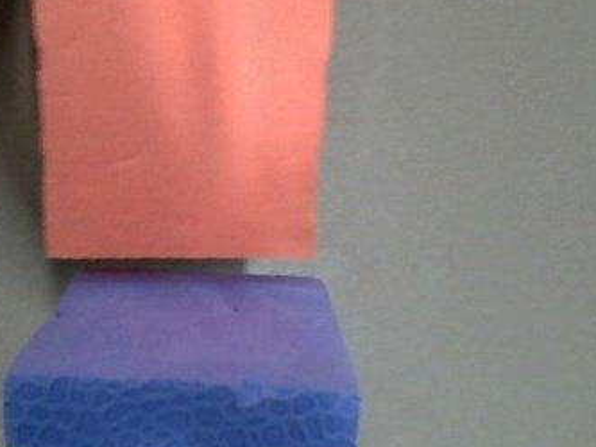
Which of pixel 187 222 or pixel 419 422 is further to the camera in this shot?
pixel 419 422

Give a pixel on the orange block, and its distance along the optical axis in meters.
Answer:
[181, 111], 0.139 meters

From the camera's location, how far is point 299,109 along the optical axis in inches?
5.68

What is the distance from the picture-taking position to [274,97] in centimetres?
14.2

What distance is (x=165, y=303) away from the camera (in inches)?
5.67

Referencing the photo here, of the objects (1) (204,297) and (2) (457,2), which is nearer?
(1) (204,297)

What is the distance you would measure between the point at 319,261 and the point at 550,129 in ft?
0.270

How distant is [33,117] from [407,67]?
0.109m

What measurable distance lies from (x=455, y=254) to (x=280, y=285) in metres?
0.091

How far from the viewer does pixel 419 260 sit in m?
0.230

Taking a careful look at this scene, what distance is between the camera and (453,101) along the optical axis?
21.1 centimetres

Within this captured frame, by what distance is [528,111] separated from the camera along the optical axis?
0.711 feet

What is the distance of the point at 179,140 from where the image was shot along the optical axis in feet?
0.464

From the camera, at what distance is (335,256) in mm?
224

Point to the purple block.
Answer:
(178, 440)

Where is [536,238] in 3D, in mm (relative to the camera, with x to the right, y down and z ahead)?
(78, 5, 235)

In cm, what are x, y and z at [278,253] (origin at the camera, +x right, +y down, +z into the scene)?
(-0.5, 0.7, 15.7)

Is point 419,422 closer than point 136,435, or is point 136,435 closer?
point 136,435

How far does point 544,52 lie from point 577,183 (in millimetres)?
45
